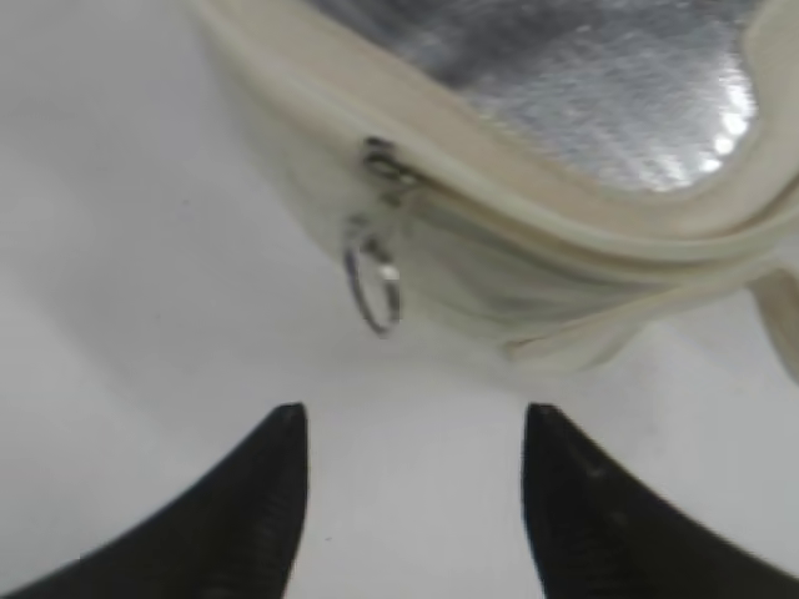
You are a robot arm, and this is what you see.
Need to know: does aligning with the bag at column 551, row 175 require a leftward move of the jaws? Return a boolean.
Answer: false
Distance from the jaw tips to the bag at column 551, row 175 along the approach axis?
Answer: roughly 0.8 cm
